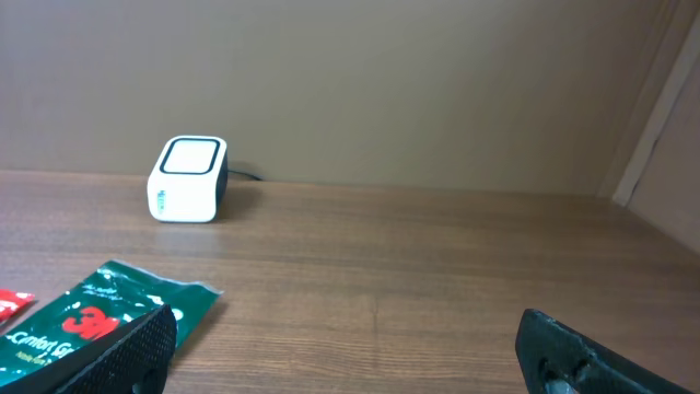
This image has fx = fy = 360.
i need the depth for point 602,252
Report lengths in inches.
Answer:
19 in
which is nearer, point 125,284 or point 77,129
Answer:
Point 125,284
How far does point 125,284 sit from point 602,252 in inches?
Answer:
23 in
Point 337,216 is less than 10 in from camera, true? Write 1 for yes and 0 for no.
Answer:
0
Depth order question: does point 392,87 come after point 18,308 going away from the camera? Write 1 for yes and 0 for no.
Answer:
1
